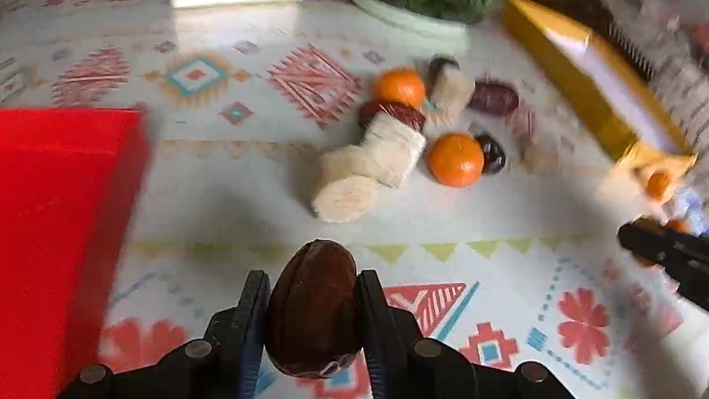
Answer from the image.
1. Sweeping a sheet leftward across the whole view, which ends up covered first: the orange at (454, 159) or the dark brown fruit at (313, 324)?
the orange
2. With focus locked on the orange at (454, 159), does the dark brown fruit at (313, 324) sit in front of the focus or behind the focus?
in front of the focus
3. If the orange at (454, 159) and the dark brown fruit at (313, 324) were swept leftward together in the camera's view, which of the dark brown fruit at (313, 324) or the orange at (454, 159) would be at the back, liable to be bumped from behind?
the orange
